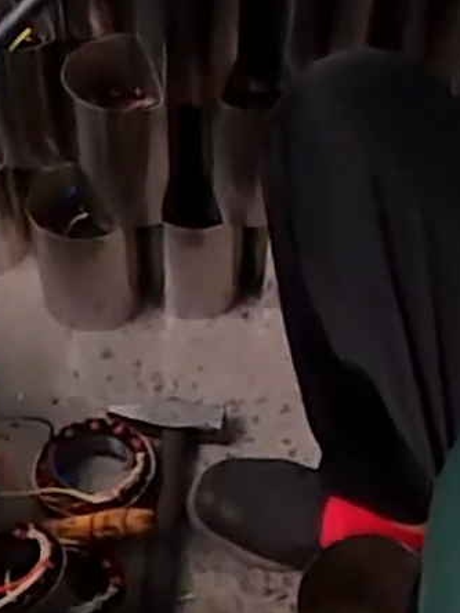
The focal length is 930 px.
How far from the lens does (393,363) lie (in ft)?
2.04

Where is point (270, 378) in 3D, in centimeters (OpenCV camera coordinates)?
(4.6, 8.1, 105.2)

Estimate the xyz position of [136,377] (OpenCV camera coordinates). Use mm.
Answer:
(-106, 80, 1058)

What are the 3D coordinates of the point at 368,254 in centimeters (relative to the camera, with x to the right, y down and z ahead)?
(8.9, -3.4, 59.4)

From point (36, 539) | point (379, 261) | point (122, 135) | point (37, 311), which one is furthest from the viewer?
point (37, 311)

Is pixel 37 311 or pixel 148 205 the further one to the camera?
pixel 37 311

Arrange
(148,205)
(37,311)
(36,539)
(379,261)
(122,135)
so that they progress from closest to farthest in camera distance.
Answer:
(379,261) < (36,539) < (122,135) < (148,205) < (37,311)

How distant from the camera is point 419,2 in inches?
31.04

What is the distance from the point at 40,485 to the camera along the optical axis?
92.4cm

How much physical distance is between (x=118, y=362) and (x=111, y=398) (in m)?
0.04

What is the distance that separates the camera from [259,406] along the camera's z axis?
103.0 centimetres

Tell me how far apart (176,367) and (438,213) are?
0.54m

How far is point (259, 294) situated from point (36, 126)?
1.104 feet

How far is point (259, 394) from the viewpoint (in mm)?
1037

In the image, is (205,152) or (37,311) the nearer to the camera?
(205,152)

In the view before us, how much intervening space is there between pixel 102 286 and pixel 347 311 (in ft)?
1.67

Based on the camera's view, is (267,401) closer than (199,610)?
No

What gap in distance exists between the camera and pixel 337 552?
30.62 inches

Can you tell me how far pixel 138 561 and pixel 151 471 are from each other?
0.10m

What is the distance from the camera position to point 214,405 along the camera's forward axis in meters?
1.03

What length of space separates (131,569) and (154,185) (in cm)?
37.5

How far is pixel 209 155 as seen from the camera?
945 mm

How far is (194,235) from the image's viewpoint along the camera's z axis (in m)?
1.00
